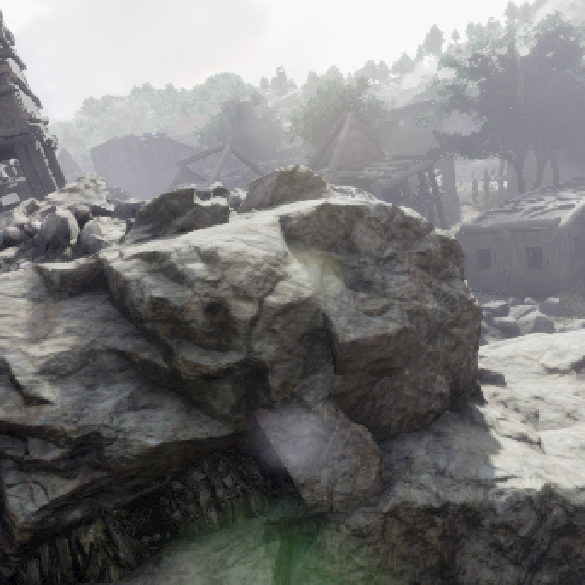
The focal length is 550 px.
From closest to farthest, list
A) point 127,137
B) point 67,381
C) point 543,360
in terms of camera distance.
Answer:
point 67,381
point 543,360
point 127,137

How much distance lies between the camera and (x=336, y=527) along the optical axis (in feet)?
20.8

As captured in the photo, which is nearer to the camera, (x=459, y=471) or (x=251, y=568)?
(x=251, y=568)

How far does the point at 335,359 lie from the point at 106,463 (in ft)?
9.73

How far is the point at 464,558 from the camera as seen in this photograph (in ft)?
20.6

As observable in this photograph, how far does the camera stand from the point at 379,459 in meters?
6.65

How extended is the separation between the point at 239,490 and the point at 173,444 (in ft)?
3.70

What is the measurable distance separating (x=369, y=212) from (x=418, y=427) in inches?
129

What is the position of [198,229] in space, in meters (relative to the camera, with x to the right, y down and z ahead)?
(-1.44, -0.93, 8.58)

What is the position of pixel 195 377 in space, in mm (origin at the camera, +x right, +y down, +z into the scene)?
(-1137, 1027, 6369)

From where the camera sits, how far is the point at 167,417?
6374 mm

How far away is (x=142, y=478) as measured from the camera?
6310 mm

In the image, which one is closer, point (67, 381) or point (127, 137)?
point (67, 381)

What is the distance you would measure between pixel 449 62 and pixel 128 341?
37.5 meters

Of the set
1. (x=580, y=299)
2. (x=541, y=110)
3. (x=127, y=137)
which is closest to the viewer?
(x=580, y=299)

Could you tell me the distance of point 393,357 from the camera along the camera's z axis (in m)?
7.40

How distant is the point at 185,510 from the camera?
6551 millimetres

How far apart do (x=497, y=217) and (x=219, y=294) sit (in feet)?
73.4

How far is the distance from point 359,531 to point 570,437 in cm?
548

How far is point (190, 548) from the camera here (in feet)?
20.7

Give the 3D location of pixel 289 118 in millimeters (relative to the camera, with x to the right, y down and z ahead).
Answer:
(-226, -13898, 46102)

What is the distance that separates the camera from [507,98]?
3781cm

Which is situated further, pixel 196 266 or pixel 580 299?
pixel 580 299
